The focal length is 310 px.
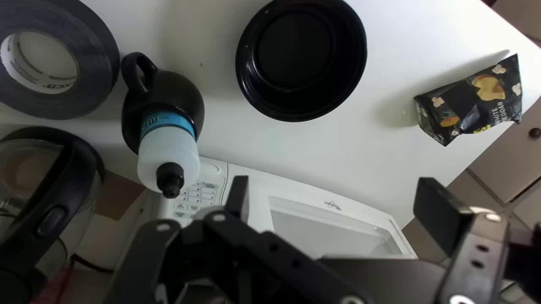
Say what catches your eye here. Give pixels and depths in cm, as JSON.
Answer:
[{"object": "dark snack bag", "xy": [474, 101], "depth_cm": 50.9}]

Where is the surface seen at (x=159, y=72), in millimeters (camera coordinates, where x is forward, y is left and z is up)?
(411, 151, 107)

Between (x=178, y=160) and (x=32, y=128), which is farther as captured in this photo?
(x=32, y=128)

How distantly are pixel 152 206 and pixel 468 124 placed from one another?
51.8 cm

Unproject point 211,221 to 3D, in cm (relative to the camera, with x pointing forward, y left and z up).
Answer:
(11.2, 2.2, -2.5)

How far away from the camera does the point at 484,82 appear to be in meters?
0.51

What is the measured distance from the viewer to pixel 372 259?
3.75 inches

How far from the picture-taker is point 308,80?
48.2cm

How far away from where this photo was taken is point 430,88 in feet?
1.76

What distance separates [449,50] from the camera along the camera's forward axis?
0.50 metres

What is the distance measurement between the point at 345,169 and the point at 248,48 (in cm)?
32.4

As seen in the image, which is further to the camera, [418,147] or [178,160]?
[418,147]

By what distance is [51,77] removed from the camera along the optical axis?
42.0cm

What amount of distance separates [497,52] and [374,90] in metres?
0.21

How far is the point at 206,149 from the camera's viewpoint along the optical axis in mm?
539

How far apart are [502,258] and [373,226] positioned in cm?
59.4

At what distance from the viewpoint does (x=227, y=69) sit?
18.09 inches

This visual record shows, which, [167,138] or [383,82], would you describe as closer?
[167,138]
